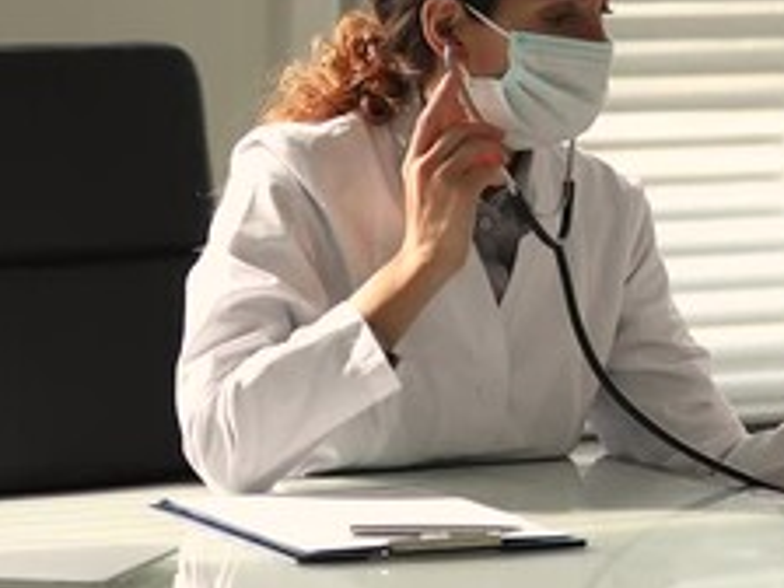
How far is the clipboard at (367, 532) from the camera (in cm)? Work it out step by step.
Opposite edges: (152, 505), (585, 545)
Real size across the line of sight ≈ 33.4 cm
Size in the image = √((585 − 152)² + (545 − 505)²) = 435 px
Focal length ≈ 3130 px
Distance from the camera = focal length × real size ÷ size in the image = 3130 × 33.4 ÷ 435 = 240.3 cm
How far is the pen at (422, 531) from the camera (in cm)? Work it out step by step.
Opposite edges: (350, 530), (513, 530)
Real size across the line of sight ≈ 12.2 cm
Size in the image = 513 − 350 = 163 px
Distance from the camera = focal length × real size ÷ size in the image = 3130 × 12.2 ÷ 163 = 234.3 cm
